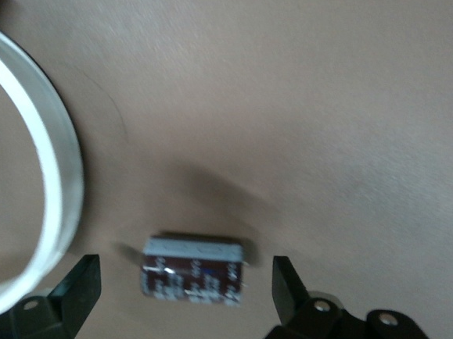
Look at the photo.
Does the right side of the frame lie nearer to the white curved bracket than the left side does?
Answer:
no
If this shot were printed on clear film and looked at from the back, would the white curved bracket appear on the left or right of the capacitor?
Answer:
right
Treating the picture as a map oriented with north at the top, which is further south: the white curved bracket or the capacitor?
Answer:
the capacitor
